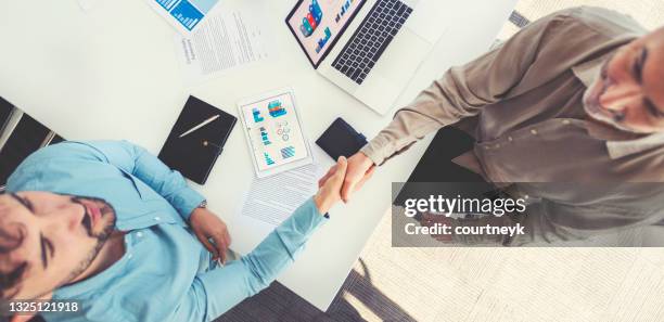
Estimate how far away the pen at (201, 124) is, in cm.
119.5
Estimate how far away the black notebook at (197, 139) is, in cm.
119.6
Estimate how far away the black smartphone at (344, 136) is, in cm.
114.8
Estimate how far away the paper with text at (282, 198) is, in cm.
116.6
